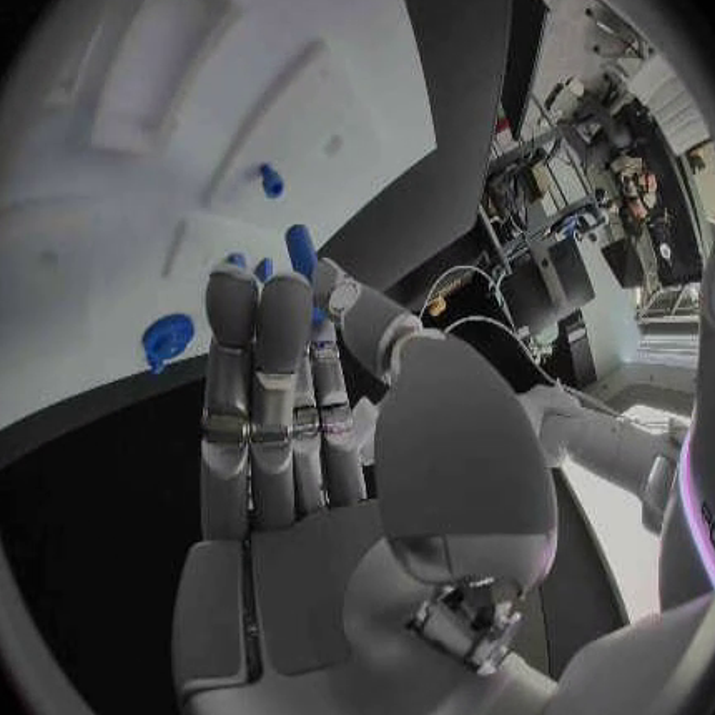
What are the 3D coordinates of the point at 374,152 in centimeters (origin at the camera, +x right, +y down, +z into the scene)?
(1.4, -14.6, 16.7)

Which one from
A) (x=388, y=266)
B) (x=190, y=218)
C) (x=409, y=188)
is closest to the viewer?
(x=190, y=218)

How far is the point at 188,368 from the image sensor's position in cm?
33.6

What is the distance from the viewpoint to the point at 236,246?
0.178 m

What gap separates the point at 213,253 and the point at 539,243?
1.296 meters

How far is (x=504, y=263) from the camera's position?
2.918 ft

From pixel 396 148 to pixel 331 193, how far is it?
0.071 metres

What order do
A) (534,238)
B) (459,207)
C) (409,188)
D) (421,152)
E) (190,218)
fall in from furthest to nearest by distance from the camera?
1. (534,238)
2. (459,207)
3. (409,188)
4. (421,152)
5. (190,218)

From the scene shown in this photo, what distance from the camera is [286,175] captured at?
0.475 feet

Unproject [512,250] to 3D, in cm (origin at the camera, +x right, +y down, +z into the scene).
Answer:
(79.0, -45.3, 93.4)

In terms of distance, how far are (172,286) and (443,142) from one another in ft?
0.966

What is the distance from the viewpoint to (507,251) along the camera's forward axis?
940mm

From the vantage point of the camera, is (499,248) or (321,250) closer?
(321,250)

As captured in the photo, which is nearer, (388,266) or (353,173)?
(353,173)

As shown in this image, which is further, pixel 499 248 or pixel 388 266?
pixel 499 248

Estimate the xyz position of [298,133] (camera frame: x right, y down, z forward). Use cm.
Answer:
(-4.0, -11.9, 11.8)

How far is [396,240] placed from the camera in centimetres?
38.3

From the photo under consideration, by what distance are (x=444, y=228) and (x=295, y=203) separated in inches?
14.87

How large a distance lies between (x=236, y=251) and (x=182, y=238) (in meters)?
0.057

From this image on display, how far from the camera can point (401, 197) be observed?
261mm

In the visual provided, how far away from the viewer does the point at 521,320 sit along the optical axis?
994 millimetres

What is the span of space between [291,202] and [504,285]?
1230 millimetres

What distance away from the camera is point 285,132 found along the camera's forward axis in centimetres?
11.2
